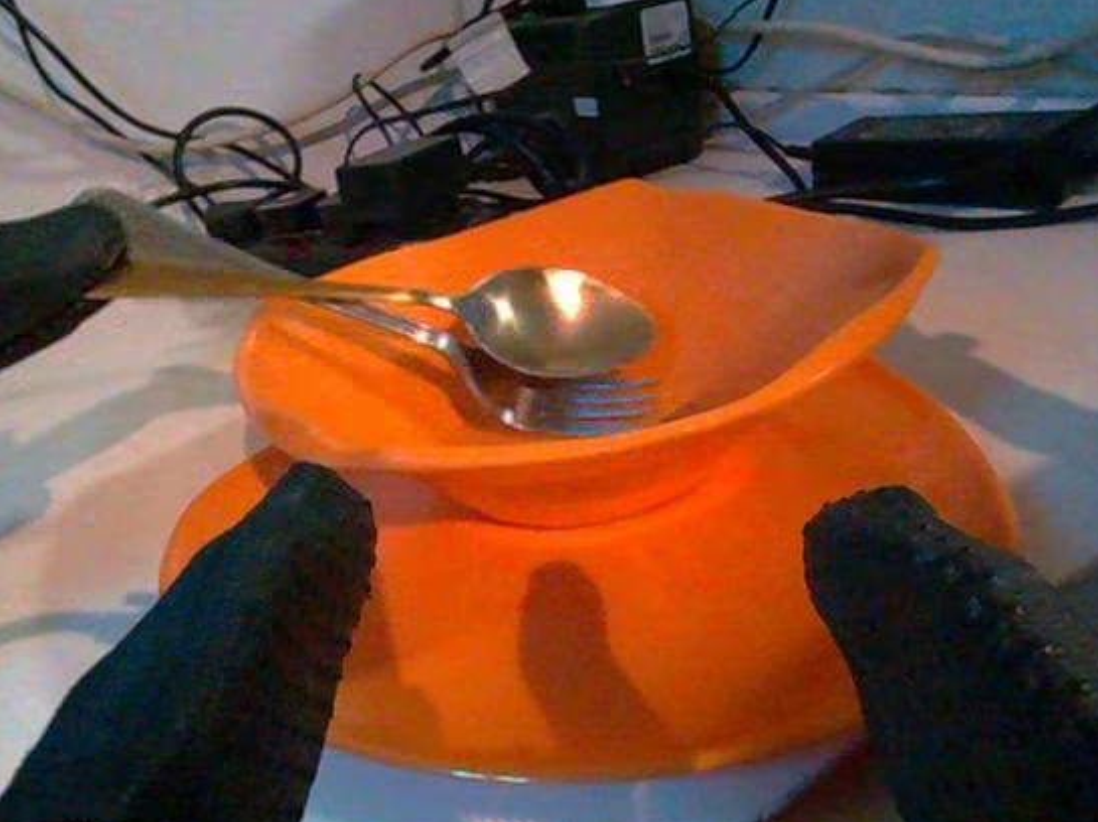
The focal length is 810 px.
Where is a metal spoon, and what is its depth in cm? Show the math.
Pixel: (553, 323)
Opposite edges: (129, 249), (651, 340)
Size in the image = √((651 - 129)² + (340 - 249)²) = 530 px
Physical size ≈ 15.8 cm
Distance = focal length × physical size / size in the image = 810 × 15.8 / 530 = 24.1 cm
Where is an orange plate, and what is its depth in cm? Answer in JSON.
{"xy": [655, 643], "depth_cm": 18.0}
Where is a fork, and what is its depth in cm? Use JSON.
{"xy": [593, 403], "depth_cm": 25.7}
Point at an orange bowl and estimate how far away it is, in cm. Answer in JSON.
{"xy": [768, 297], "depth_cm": 24.9}
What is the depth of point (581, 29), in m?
0.52
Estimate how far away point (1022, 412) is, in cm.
24.6
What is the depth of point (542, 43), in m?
0.55
